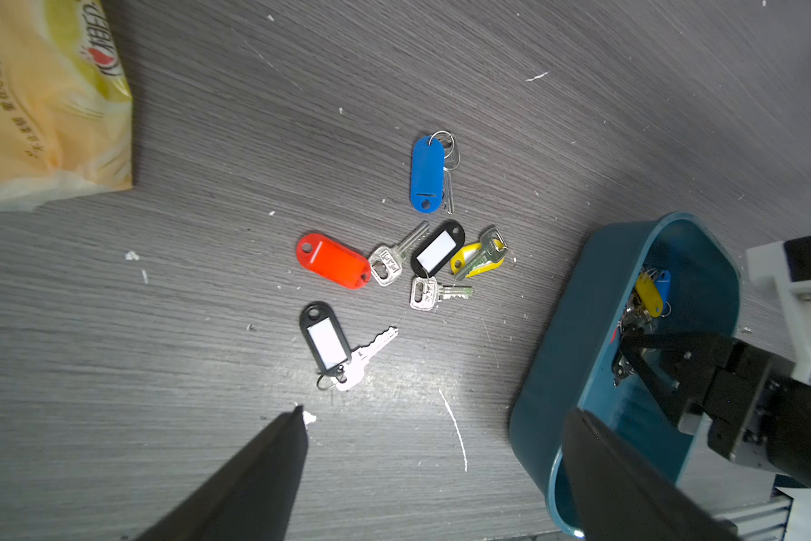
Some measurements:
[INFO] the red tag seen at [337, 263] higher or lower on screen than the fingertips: higher
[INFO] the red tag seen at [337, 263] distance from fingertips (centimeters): 12.6
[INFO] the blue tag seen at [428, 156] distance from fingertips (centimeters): 16.4
